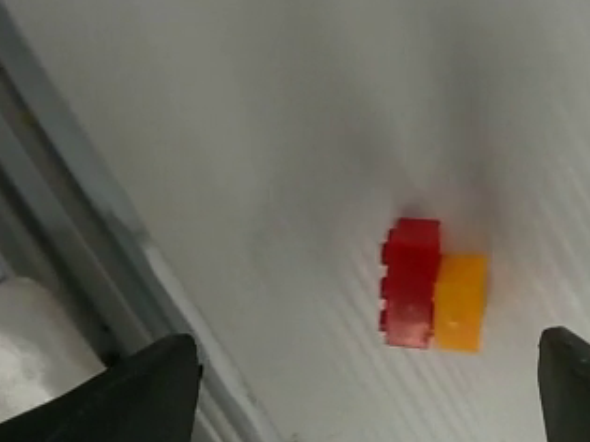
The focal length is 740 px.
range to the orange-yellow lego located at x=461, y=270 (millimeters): 159
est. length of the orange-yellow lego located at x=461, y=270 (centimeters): 2.1
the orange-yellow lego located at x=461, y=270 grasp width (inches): 0.4
